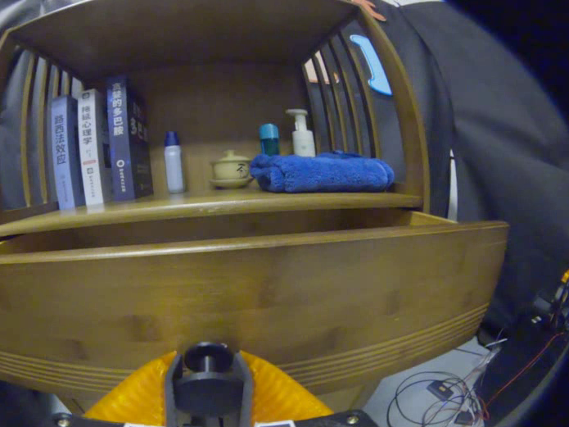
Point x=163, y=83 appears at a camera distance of 59 cm.
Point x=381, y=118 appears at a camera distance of 85 cm.
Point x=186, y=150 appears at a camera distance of 63 cm.
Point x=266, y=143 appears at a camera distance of 58 cm.
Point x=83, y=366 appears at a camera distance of 12 cm.
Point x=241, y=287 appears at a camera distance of 14 cm.
